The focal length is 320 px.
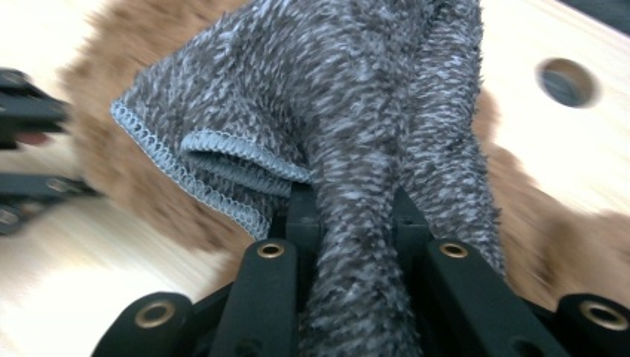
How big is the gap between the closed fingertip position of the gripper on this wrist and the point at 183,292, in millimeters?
136

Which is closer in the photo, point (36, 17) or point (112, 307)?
point (112, 307)

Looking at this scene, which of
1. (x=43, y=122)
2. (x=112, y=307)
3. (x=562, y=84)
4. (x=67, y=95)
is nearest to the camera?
(x=43, y=122)

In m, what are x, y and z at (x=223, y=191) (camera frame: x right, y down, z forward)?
(-0.031, 0.004, 0.110)

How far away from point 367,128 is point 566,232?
0.216m

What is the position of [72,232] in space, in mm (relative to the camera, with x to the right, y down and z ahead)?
(-154, 35, 203)

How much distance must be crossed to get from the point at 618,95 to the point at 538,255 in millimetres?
166

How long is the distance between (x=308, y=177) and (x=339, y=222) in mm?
21

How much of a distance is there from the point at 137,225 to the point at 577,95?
0.352 metres

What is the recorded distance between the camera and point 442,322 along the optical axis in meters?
0.063

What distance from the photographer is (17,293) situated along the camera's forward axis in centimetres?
19.0

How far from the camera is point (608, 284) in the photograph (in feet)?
0.684

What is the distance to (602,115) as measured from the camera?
259 millimetres

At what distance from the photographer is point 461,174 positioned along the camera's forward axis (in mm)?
106

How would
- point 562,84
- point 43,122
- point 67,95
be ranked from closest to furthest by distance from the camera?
point 43,122
point 67,95
point 562,84

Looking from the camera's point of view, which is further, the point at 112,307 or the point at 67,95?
the point at 67,95

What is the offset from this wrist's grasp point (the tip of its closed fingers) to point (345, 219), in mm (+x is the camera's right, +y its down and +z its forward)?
(-1, 3, -36)

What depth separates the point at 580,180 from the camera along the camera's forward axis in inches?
9.33

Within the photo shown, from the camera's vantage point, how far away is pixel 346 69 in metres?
0.087

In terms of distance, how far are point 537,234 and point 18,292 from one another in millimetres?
331

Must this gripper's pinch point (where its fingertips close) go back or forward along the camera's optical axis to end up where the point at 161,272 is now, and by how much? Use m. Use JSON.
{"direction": "forward", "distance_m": 0.086}

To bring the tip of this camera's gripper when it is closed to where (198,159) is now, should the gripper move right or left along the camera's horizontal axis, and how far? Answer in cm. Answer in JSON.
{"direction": "left", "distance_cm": 4.5}

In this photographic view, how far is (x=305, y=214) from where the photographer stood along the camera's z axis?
0.081 metres

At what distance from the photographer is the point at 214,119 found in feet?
0.306

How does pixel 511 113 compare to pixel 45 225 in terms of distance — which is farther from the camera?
pixel 511 113

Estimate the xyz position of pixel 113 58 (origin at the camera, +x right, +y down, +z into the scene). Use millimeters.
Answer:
(-157, -93, 250)

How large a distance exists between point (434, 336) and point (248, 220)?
68 mm
